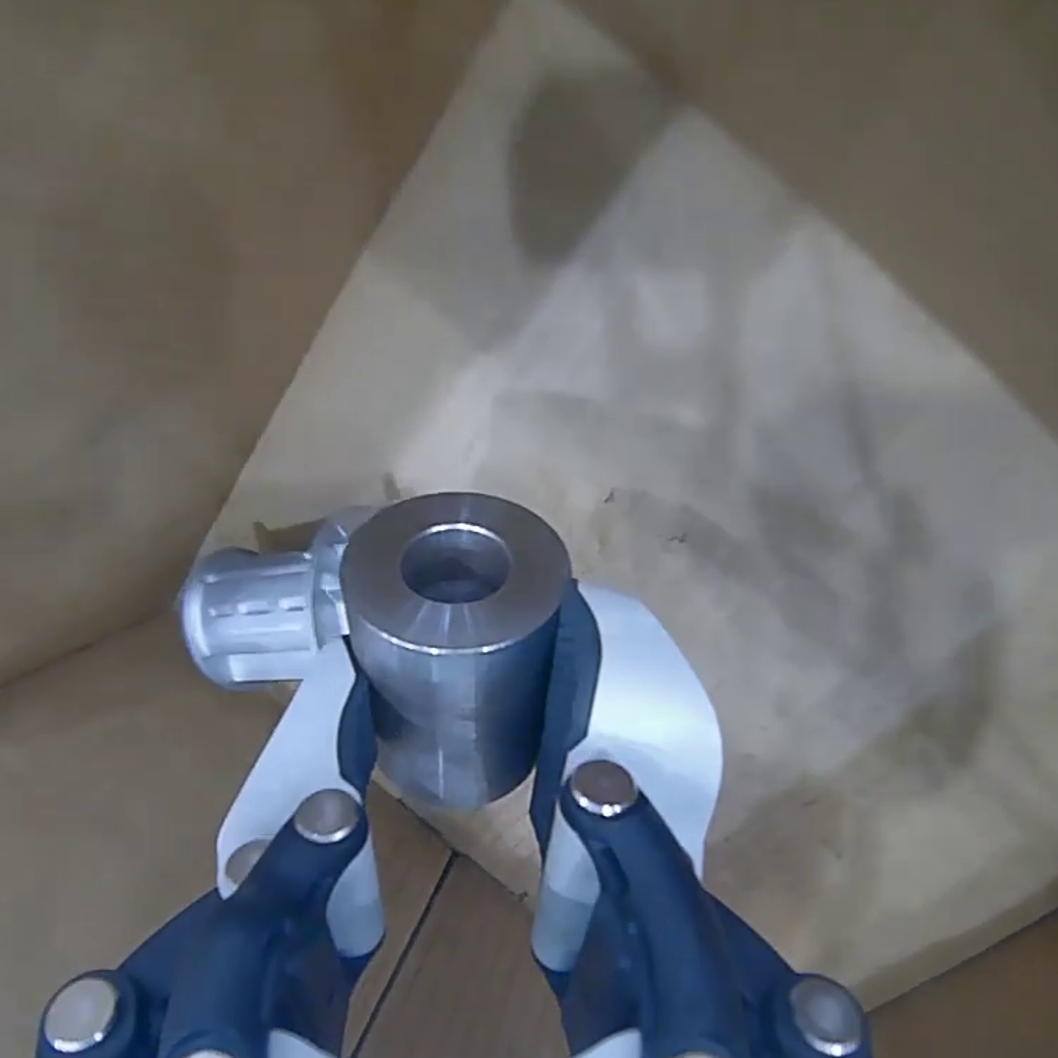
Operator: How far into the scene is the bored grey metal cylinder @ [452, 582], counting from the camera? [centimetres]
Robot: The bored grey metal cylinder @ [452, 582] lies at roughly 12.5 centimetres from the camera.
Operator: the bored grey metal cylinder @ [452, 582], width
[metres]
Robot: The bored grey metal cylinder @ [452, 582] is approximately 0.033 metres in width.
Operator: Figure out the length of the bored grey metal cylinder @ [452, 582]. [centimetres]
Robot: The length of the bored grey metal cylinder @ [452, 582] is about 5.7 centimetres.
